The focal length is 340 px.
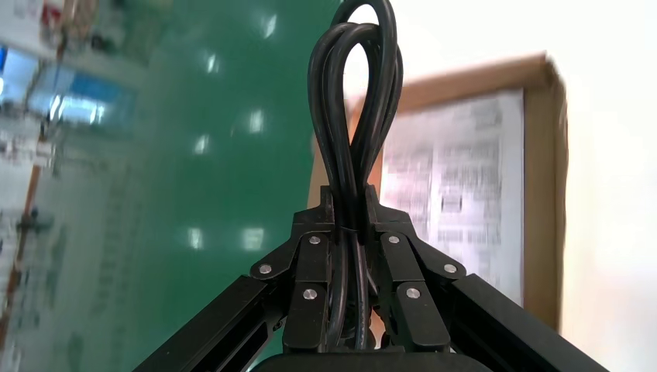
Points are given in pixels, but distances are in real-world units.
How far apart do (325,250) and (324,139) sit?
2.13 inches

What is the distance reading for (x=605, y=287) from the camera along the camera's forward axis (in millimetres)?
236

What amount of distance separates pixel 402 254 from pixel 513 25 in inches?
11.65

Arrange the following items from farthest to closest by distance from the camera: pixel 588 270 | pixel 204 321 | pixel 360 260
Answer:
pixel 588 270, pixel 360 260, pixel 204 321

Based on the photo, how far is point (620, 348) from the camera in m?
0.227

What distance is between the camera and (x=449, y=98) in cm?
32.6

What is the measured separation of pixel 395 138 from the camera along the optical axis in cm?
36.4

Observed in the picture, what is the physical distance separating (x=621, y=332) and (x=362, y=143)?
231 mm

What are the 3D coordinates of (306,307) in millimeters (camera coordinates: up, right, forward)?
(-31, -6, 89)

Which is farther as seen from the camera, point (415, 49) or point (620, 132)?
point (415, 49)

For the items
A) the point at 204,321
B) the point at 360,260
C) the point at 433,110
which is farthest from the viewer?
the point at 433,110

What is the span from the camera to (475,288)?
0.098m

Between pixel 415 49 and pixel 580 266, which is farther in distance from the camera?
pixel 415 49

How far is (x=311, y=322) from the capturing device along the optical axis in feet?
0.277

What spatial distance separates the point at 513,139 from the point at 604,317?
0.483ft

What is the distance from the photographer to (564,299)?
0.249 meters

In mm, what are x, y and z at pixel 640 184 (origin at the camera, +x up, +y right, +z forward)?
(4, 216, 232)

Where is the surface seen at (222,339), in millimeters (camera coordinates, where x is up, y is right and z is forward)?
(-37, -27, 84)

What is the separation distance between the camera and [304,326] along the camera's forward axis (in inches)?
3.26

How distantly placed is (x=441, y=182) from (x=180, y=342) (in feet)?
0.941

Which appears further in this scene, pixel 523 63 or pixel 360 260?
pixel 523 63

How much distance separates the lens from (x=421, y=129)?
0.346m

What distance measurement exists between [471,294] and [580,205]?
0.710ft
